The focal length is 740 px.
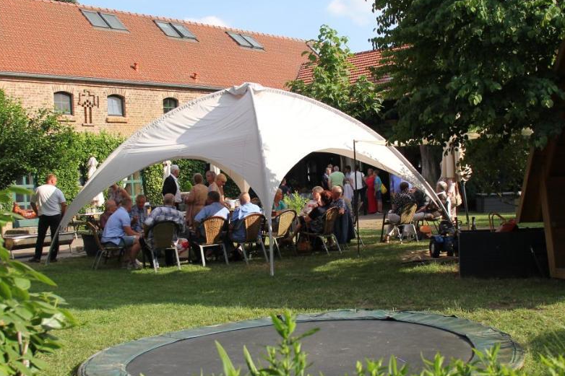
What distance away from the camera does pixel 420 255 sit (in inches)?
477

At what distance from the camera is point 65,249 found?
17.8 metres

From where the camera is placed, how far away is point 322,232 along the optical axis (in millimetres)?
13834

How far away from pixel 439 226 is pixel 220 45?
26.0m

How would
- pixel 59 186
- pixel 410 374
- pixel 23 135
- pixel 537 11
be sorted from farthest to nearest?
pixel 59 186 → pixel 23 135 → pixel 537 11 → pixel 410 374

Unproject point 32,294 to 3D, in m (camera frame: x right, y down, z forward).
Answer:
(-0.73, 0.31, 2.18)

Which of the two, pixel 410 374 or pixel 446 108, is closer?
pixel 410 374

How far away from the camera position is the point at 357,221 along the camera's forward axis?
501 inches

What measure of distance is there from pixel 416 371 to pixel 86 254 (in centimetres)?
1199

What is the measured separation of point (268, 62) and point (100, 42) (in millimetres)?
9019

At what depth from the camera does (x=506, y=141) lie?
9680mm

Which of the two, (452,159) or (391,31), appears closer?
(391,31)

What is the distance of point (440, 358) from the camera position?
208cm

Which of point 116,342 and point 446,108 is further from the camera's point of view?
point 446,108

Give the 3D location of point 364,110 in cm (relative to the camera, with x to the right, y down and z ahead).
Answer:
(273, -260, 2473)

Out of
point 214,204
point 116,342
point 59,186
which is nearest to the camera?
point 116,342

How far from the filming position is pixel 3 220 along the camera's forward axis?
84.2 inches

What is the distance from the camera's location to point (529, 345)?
5.98 meters

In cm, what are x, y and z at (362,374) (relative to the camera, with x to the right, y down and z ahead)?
(22, 51, 203)

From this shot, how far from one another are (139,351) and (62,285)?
5463 mm

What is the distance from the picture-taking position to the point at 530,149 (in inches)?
353

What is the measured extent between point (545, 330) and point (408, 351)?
1714 mm

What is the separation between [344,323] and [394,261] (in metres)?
5.39
